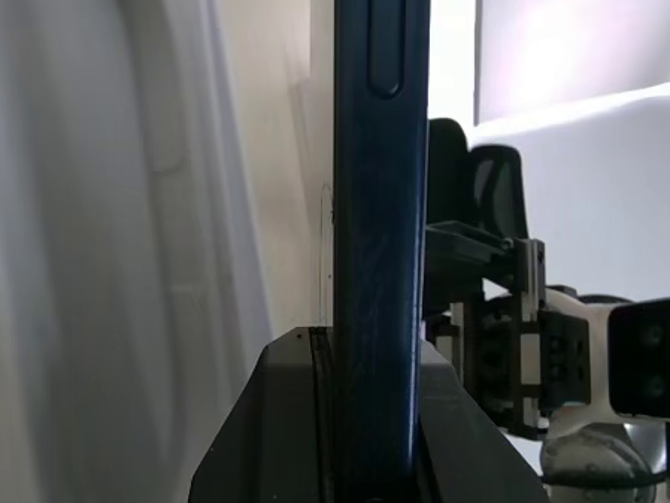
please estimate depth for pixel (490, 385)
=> I'd estimate 231 millimetres.
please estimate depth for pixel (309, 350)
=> I'd estimate 83 millimetres.
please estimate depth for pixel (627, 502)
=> I'd estimate 293 millimetres.
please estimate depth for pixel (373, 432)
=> I'd estimate 61 millimetres.
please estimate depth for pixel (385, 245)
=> I'd estimate 62 millimetres.
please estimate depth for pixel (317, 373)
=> I'd estimate 76 millimetres.
